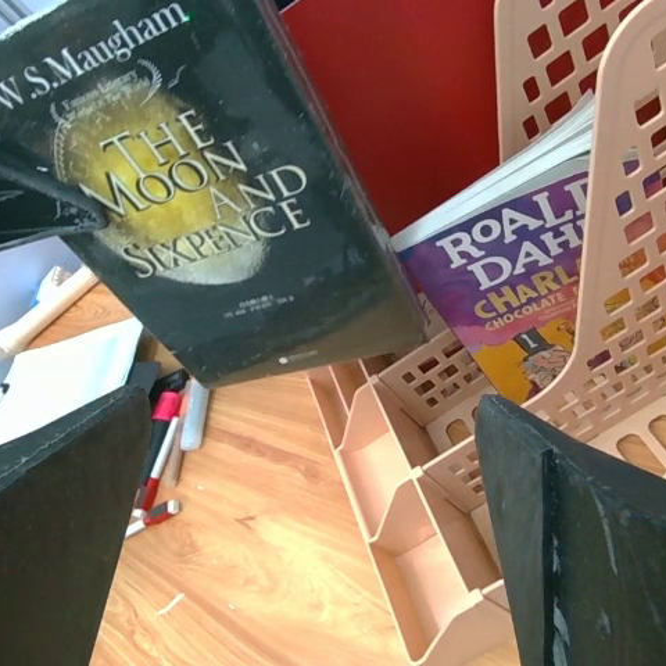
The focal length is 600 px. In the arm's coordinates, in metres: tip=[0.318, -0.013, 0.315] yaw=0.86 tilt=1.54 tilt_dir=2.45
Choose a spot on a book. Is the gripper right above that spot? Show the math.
Book: at (146, 97)
Spot straight below the gripper: (569, 629)
Error right in the picture: about -0.059 m
Error up in the picture: about 0.138 m
Picture right, in the arm's axes = (cos(yaw), sin(yaw)) = (cos(0.86), sin(0.86)) = (0.652, 0.758)
Picture up, in the arm's axes = (-sin(yaw), cos(yaw)) = (-0.758, 0.652)
Move = error right * picture right + error up * picture up = -0.059 * (0.652, 0.758) + 0.138 * (-0.758, 0.652) = (-0.143, 0.045) m
New position = tip + move = (0.318, -0.013) + (-0.143, 0.045) = (0.175, 0.032) m
Length of the move = sqrt((-0.143)^2 + 0.045^2) = 0.150 m
Lined up (within 0.02 m)? 0.150 >= 0.02, so no
